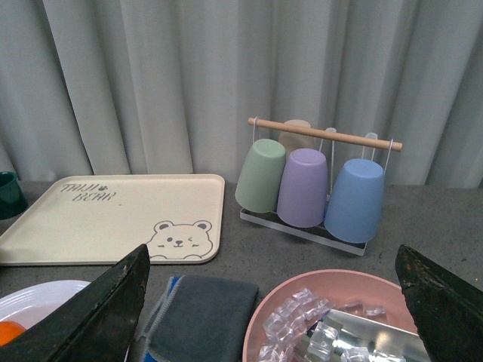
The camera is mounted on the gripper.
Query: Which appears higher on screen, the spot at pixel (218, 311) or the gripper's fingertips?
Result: The gripper's fingertips.
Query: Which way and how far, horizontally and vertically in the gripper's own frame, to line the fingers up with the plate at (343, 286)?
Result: Right 104 mm, down 196 mm.
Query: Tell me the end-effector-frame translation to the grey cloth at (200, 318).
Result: Left 60 mm, down 263 mm, forward 164 mm.
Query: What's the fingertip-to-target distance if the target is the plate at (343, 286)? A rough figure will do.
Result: Roughly 272 mm.
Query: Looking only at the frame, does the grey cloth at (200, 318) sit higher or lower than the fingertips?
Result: Lower.
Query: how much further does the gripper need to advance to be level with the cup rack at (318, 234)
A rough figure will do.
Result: Roughly 322 mm.
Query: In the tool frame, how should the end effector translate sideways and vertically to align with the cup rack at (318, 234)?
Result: Right 120 mm, down 257 mm.
